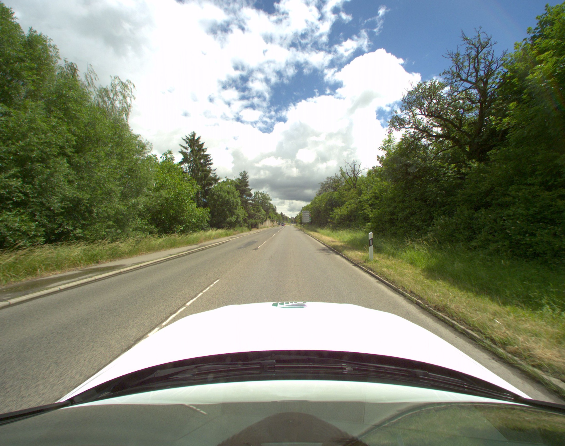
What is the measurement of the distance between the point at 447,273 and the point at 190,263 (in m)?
8.93

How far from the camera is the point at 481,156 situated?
11700 millimetres

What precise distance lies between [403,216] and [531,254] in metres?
5.87

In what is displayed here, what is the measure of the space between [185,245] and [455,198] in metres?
17.7

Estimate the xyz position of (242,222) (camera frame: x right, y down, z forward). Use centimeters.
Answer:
(-846, 20, 4115)

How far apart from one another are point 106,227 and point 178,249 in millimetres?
4682

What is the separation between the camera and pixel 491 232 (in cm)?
724

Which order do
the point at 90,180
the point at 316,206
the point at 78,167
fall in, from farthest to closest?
1. the point at 316,206
2. the point at 78,167
3. the point at 90,180

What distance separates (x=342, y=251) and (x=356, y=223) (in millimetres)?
14140

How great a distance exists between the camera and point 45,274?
722 cm

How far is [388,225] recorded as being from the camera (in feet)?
44.8

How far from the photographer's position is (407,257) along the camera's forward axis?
324 inches

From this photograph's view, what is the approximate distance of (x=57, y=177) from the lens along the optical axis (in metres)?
7.61

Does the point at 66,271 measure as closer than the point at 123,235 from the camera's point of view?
Yes

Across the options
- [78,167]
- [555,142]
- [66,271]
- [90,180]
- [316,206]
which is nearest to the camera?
[555,142]

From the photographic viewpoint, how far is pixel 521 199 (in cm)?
593

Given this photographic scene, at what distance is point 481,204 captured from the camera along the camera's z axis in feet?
29.4

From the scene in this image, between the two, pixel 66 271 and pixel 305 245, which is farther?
pixel 305 245

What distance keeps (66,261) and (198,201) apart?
25912 millimetres

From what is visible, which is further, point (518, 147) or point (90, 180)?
point (90, 180)

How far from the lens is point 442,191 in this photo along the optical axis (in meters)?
10.8

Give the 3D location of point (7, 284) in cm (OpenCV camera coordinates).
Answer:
(-819, 181, 620)

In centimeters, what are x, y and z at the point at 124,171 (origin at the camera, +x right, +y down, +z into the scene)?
(-947, -293, 1238)
